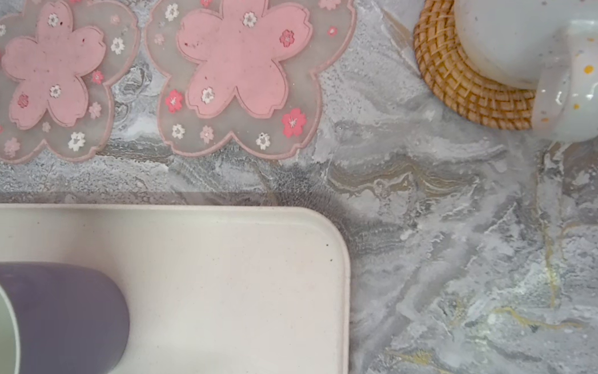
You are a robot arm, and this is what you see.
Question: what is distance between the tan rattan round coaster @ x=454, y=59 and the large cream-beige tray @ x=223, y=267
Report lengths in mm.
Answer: 186 millimeters

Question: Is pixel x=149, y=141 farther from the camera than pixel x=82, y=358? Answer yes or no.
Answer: yes

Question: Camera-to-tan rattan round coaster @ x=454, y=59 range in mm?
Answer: 232 millimeters

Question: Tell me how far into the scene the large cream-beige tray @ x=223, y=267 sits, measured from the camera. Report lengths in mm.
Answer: 251 millimeters

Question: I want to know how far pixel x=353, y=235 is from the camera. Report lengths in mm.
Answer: 236 millimeters

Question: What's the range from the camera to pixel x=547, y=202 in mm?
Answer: 213 millimeters

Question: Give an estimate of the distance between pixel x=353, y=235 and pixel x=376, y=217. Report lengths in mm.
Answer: 17 millimeters

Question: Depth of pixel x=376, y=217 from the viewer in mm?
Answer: 235 millimeters

